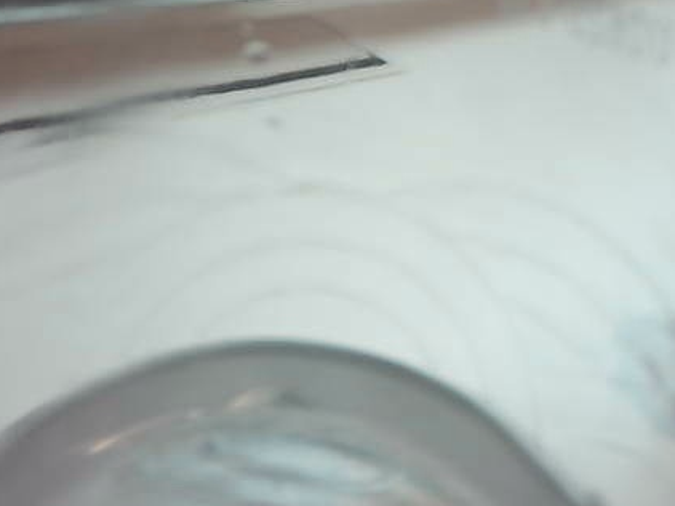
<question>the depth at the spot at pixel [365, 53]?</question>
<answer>52.7 cm.</answer>
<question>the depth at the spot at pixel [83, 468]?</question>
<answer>22.2 cm.</answer>
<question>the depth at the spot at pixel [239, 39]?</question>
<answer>51.6 cm.</answer>
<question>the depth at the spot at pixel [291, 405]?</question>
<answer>24.7 cm.</answer>
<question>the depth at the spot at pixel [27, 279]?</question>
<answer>28.9 cm.</answer>
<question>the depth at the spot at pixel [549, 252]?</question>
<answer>34.2 cm.</answer>
